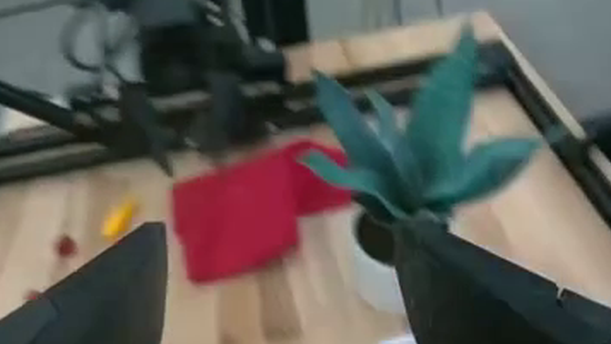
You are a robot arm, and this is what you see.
Q: Between the spot at pixel column 546, row 59 and the spot at pixel column 183, row 206, which is at greater depth?
[1] the spot at pixel column 546, row 59
[2] the spot at pixel column 183, row 206
A: [1]
Q: The spot at pixel column 284, row 204 closer than 100 cm to the lens?
[1] Yes
[2] No
A: [1]
Q: Give me the range from the camera to the spot at pixel column 156, row 238.
[1] 6 cm
[2] 9 cm
A: [2]
Q: What's the range from the camera to the spot at pixel column 456, row 120?
[1] 100 cm
[2] 70 cm
[3] 48 cm
A: [3]
Q: From where this photo was taken, how far away is the spot at pixel column 81, row 219?
[1] 116 cm
[2] 39 cm
[3] 67 cm
A: [3]
